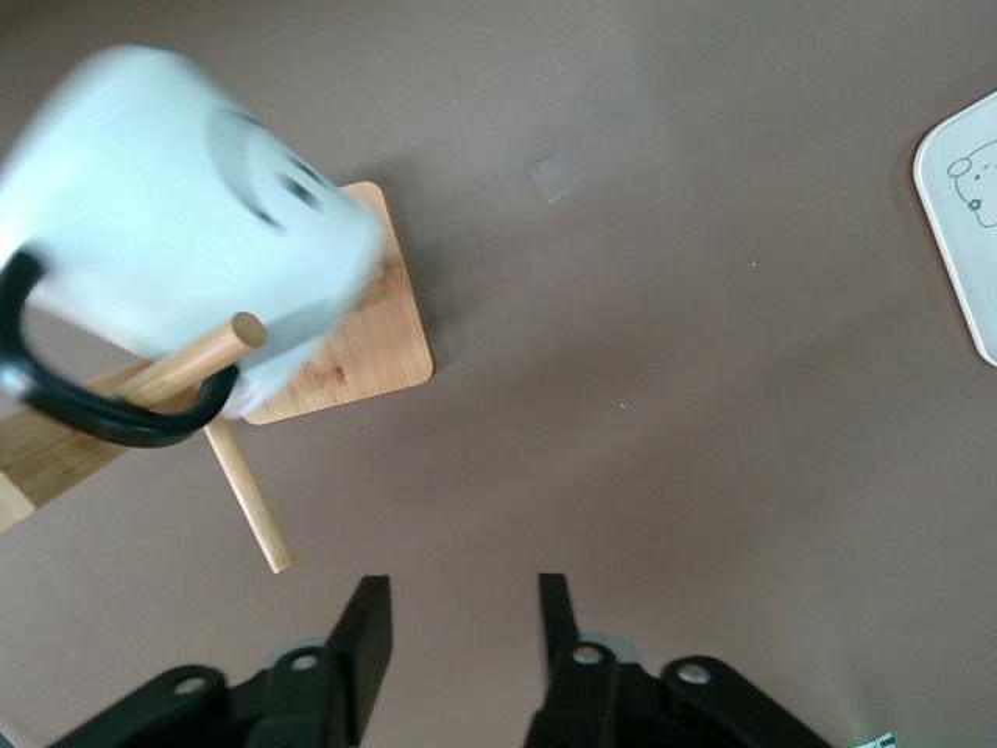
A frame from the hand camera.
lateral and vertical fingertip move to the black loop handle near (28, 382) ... Left: 10 centimetres, up: 6 centimetres
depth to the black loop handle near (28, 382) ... 14 centimetres
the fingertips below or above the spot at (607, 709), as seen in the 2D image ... Above
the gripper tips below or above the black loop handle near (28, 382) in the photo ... Below
